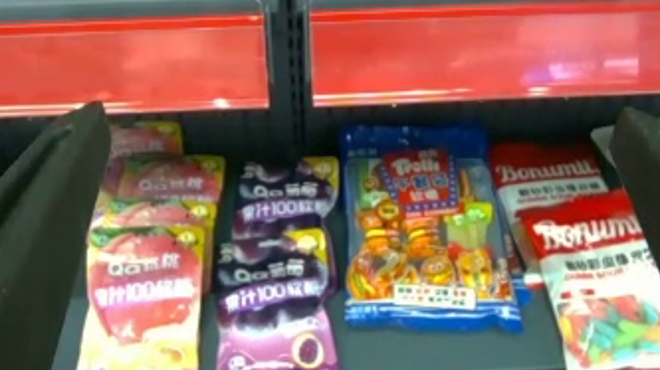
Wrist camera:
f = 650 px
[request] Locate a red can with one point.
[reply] I don't see a red can.
[request] What is the direct line distance between point x=179, y=349 and the sweet packets seen at x=276, y=283? Tell me briefly.
[reply] About 10.6 centimetres, straight-line.
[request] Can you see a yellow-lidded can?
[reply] no
[request] Determine whether point x=381, y=248 is located at a distance greater than 100 centimetres from the camera.
[reply] no
